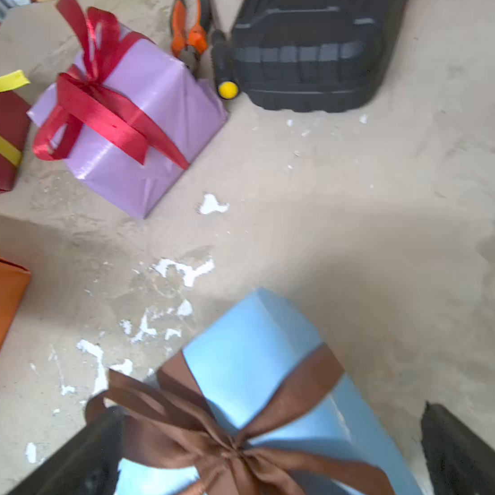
Looking across the image horizontally, which side of the gripper fingers is the lilac box seen at (x=152, y=77) on?
Answer: left
Answer right or left: where is the brown ribbon seen at (x=173, y=434) relative to the red ribbon seen at (x=92, y=105) in the photo?
Answer: right
The brown ribbon seen at (x=173, y=434) is fixed in place. Closer to the camera or farther from it: which way does the red ribbon seen at (x=92, y=105) have to go to reach it?
Answer: closer
As seen in the frame, should the red ribbon seen at (x=92, y=105) be carried up or down to reach the brown ribbon seen at (x=173, y=434)?
Answer: down
Tell me whether the brown ribbon seen at (x=173, y=434) needs to go down or up in the image to reach the lilac box seen at (x=152, y=77).
Answer: up
The brown ribbon seen at (x=173, y=434) stays put; to reach it, must the lilac box seen at (x=152, y=77) move farther from the camera or closer to it?
Answer: closer
